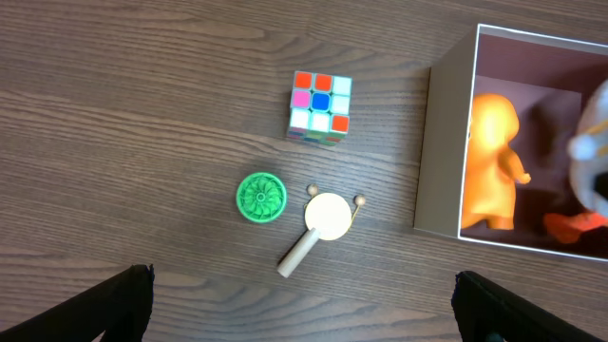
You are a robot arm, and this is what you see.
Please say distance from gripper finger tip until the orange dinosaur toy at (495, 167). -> Approximately 10.6 inches.
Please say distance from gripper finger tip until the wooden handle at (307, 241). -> Approximately 9.1 inches.
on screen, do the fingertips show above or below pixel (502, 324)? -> Above.
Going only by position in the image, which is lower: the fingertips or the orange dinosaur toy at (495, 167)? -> The fingertips.
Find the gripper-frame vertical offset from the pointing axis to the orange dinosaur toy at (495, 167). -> 2.0 inches down.
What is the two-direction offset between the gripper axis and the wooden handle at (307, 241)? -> 0.1 inches right and 5.3 inches down.
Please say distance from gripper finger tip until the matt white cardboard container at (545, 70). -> Approximately 14.8 inches.
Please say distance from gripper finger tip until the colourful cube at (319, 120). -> Approximately 8.4 inches.
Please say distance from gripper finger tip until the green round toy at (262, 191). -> Approximately 8.8 inches.
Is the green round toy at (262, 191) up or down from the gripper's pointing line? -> Down.
